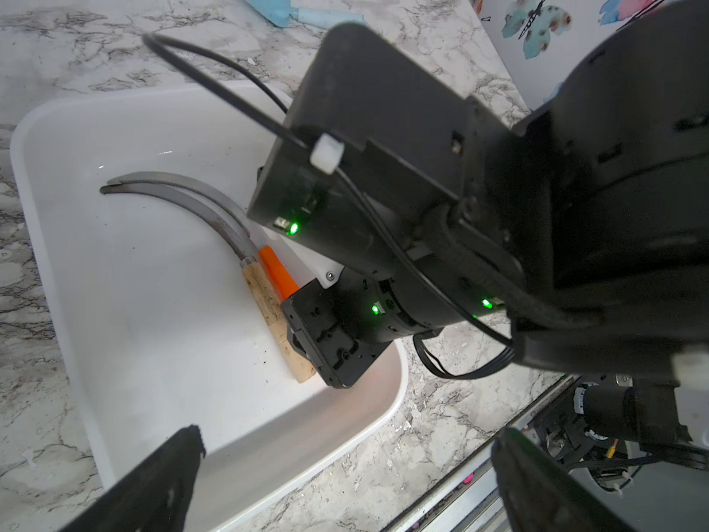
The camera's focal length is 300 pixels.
The white shallow rectangular tray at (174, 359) lies to the gripper's left.
The forward distance from the fingertips along the gripper's pointing direction to the white shallow rectangular tray is 0.159 m.
